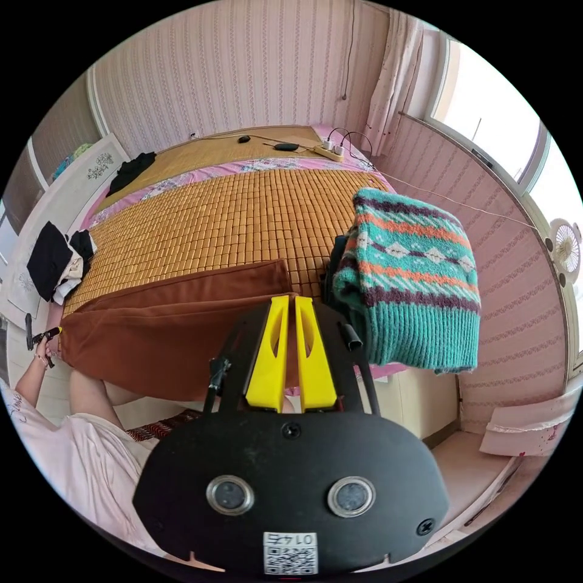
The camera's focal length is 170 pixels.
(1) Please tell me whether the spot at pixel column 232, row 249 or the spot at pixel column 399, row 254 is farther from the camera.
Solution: spot at pixel column 232, row 249
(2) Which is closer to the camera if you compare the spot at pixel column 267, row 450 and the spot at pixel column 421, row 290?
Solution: spot at pixel column 267, row 450
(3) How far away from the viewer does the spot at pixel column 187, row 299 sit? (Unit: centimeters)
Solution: 38.6
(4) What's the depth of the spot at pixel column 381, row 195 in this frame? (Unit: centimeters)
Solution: 24.1
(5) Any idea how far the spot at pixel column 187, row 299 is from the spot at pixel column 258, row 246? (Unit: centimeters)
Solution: 23.7
